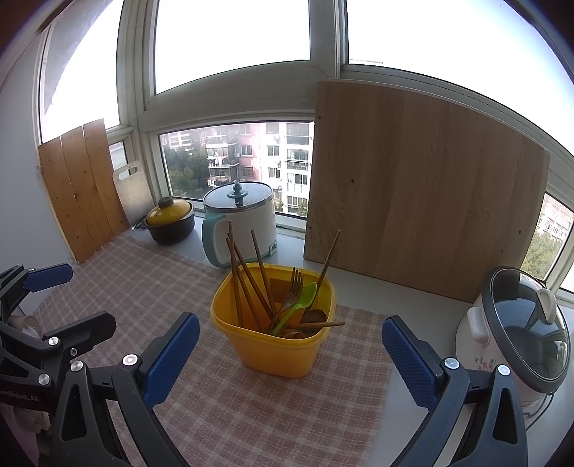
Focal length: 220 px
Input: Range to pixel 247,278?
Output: Somewhere near 31.1 centimeters.
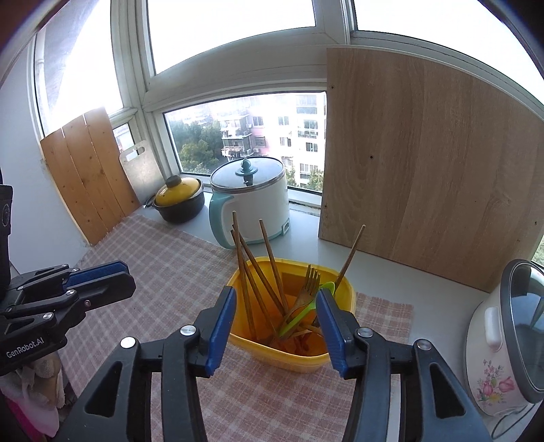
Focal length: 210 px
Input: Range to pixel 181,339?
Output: Somewhere near 7.2 centimeters.
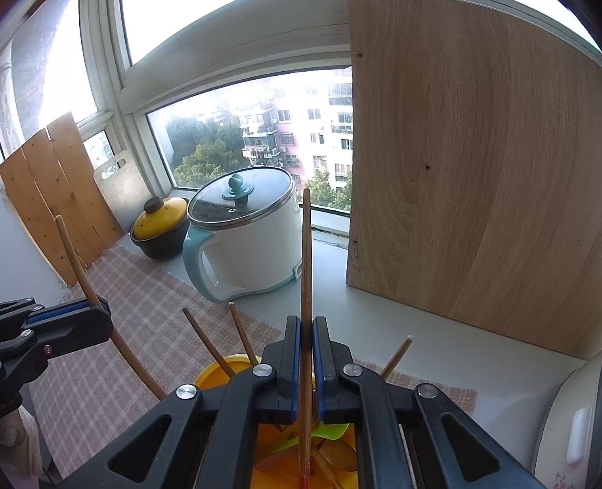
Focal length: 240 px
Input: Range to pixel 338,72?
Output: Somewhere near 30.1 centimeters.
